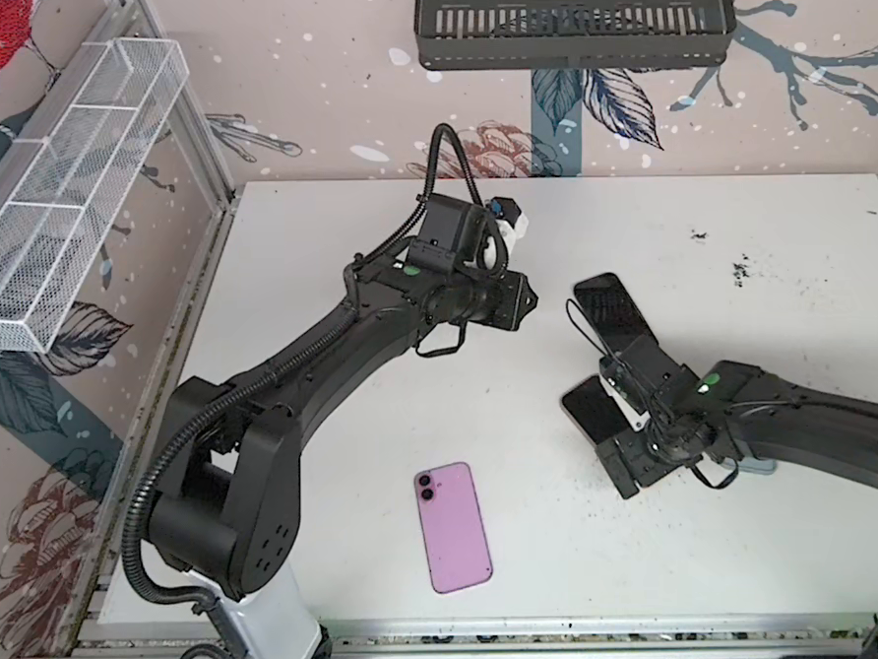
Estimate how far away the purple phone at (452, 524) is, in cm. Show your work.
Edge pixels: (439, 461), (464, 588)
Real size ≈ 15.2 cm
Size in the image = √((464 − 439)² + (588 − 461)²) = 129 px
Focal length ≈ 720 px
Depth = focal length × real size / size in the image = 720 × 15.2 / 129 = 84.8 cm
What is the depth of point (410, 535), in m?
0.87
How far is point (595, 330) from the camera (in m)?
1.04
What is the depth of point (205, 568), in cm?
47.8
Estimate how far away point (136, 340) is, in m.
1.03
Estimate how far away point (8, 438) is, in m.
0.79
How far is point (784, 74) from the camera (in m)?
1.12
